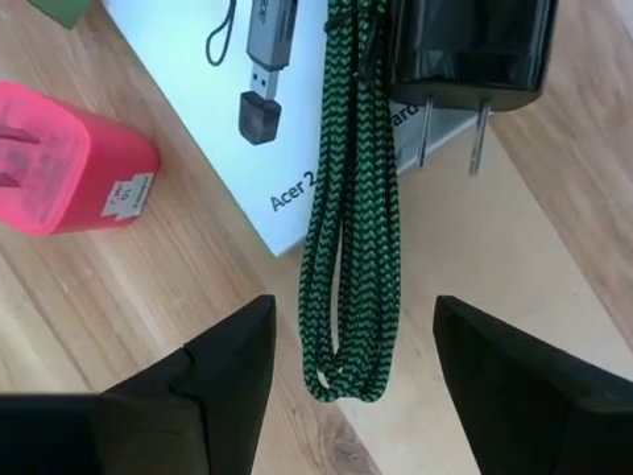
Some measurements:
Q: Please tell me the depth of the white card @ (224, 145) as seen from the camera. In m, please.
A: 0.124 m
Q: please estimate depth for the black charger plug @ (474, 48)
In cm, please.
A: 8.4 cm
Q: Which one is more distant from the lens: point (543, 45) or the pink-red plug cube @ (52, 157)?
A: the pink-red plug cube @ (52, 157)
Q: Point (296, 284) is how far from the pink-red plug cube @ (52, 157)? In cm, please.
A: 7.8 cm
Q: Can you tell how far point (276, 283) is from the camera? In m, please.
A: 0.142 m
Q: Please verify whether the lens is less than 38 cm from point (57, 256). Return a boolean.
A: true
